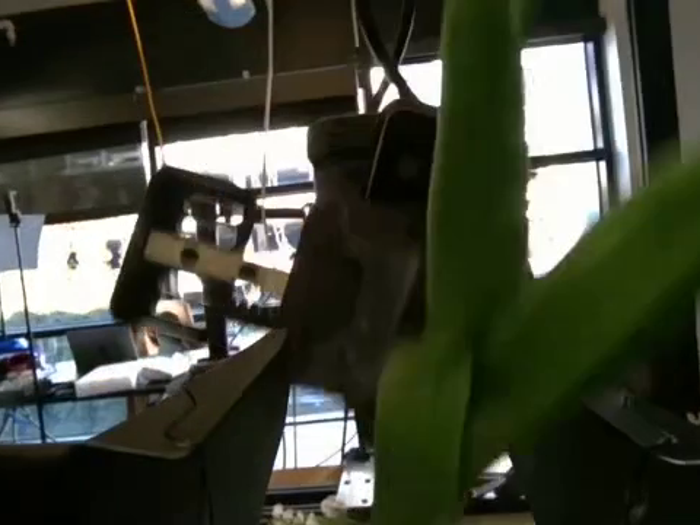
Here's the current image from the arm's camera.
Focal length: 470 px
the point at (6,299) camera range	3.08 meters.
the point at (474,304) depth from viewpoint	0.07 meters.
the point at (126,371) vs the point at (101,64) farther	The point at (101,64).
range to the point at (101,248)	3.08 meters.
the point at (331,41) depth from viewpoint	2.83 meters.
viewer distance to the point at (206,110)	2.85 meters.
